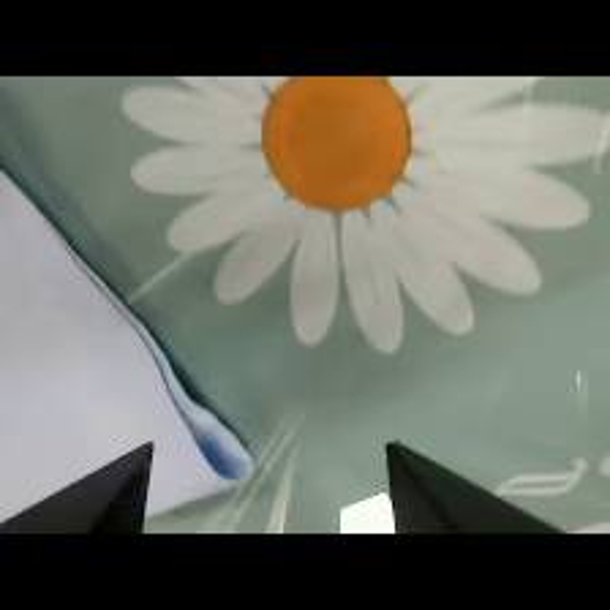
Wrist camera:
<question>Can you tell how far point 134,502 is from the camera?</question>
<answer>Approx. 17.5 cm.</answer>
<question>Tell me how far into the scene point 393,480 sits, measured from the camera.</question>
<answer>Approx. 18.8 cm.</answer>
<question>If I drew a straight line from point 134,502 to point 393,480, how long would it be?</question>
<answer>Approx. 7.6 cm.</answer>
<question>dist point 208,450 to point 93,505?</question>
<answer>Approx. 9.6 cm.</answer>
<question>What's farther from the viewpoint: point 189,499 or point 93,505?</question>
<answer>Point 189,499.</answer>
